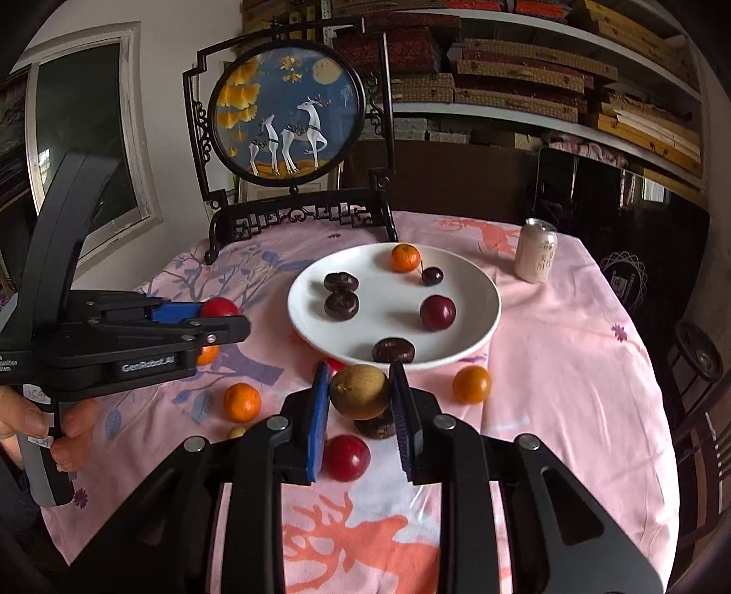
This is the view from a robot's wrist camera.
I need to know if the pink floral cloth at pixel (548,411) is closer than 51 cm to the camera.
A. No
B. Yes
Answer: B
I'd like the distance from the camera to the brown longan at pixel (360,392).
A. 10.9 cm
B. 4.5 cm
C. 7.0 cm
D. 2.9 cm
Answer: A
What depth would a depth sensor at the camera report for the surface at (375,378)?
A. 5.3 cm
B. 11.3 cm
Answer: B
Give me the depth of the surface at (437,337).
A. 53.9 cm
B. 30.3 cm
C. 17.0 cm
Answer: B
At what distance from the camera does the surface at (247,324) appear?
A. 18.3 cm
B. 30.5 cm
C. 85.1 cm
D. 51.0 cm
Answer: A
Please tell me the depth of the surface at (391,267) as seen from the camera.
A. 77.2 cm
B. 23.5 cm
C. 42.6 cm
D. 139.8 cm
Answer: C
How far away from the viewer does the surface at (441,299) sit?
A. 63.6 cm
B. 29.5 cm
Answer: B
